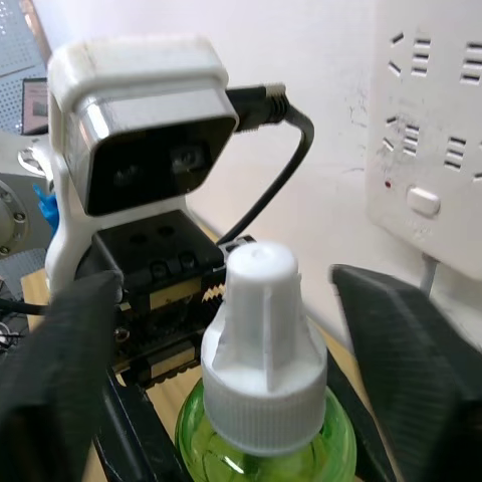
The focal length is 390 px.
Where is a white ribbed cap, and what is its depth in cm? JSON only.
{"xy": [264, 358], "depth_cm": 7.9}
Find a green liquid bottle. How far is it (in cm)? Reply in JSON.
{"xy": [266, 421], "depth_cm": 8.0}
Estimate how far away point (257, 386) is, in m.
0.080
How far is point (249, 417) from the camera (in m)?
0.081
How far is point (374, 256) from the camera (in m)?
0.305
